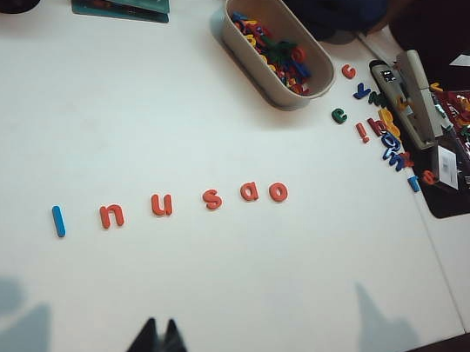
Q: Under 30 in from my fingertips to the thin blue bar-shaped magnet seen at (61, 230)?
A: yes
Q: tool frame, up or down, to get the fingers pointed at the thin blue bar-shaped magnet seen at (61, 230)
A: down
